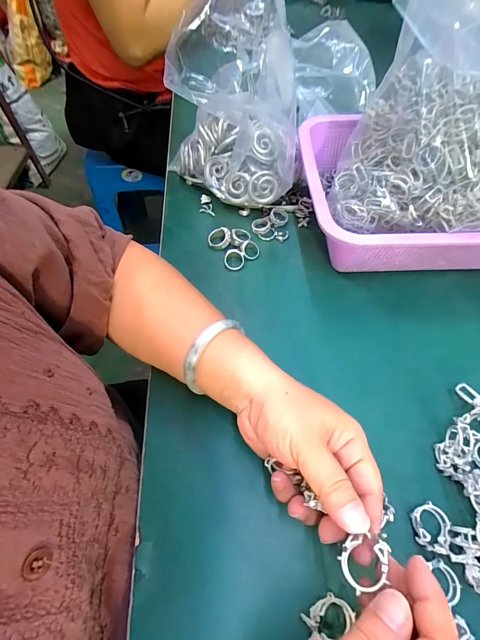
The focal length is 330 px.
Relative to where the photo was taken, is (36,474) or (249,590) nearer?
(36,474)

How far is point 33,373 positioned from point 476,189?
362 mm

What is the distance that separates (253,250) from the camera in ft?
1.296

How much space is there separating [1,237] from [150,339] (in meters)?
0.126

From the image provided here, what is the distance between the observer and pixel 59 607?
0.161 meters

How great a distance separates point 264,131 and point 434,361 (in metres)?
0.318

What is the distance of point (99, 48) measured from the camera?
2.128 ft

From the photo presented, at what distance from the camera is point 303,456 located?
7.90 inches

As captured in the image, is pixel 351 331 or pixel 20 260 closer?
pixel 20 260

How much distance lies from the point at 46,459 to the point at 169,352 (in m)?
0.123

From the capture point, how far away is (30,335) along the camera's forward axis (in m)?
0.202

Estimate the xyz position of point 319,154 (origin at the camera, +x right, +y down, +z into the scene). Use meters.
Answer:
(0.111, -0.232, 0.462)

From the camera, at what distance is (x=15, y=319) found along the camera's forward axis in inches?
7.66

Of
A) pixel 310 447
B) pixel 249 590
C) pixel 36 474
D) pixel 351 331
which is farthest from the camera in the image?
pixel 351 331

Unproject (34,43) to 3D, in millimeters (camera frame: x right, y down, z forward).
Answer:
(-1102, -1479, 1769)

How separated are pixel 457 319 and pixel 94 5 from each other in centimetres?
73.0

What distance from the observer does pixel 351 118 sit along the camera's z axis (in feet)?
1.343

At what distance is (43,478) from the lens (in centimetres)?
17.3

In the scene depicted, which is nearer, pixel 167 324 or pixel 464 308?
pixel 167 324

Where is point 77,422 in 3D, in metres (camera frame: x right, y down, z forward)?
(-0.099, 0.063, 0.201)

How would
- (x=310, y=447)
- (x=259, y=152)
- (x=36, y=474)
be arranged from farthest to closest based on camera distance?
(x=259, y=152), (x=310, y=447), (x=36, y=474)

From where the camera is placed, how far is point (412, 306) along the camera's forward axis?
1.185 feet

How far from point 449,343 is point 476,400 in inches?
2.87
